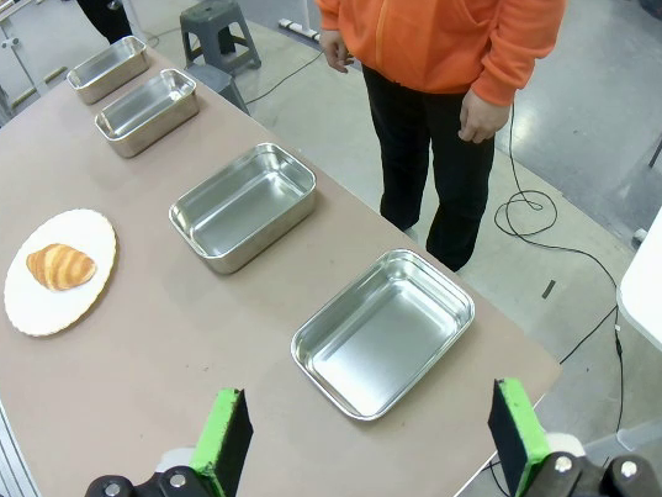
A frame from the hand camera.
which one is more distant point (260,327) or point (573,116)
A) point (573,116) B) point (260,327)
A) point (573,116)
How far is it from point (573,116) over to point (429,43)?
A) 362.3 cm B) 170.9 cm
B) 170.9 cm
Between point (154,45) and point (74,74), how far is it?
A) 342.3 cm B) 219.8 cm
B) 219.8 cm
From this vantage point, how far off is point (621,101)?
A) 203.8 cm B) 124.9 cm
A) 203.8 cm
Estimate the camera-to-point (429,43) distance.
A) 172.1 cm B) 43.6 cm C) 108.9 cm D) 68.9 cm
D) 68.9 cm
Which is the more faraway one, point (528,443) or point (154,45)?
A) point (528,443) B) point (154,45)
B) point (154,45)
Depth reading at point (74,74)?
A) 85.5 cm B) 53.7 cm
A) 85.5 cm
